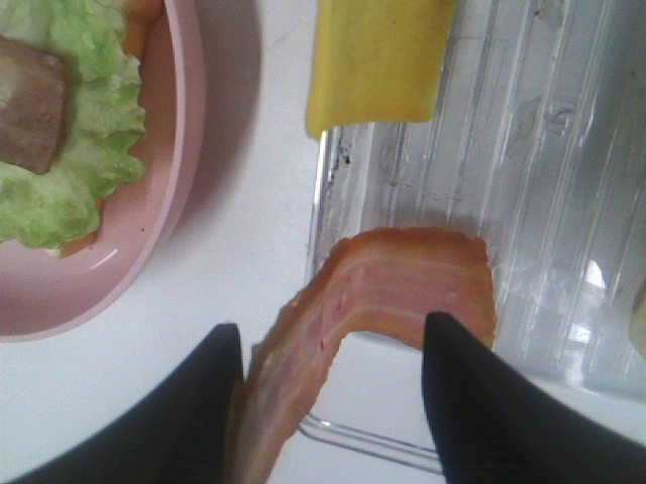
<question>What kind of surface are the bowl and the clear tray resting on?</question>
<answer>A plain white surface</answer>
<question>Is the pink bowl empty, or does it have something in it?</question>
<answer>The pink bowl has food in it.</answer>
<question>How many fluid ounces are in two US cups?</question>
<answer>Two US cups make 16 US fluid ounces.</answer>
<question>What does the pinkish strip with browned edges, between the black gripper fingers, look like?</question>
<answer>It looks like a slice of bacon.</answer>
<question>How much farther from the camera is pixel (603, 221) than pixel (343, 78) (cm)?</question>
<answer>5.2 cm</answer>
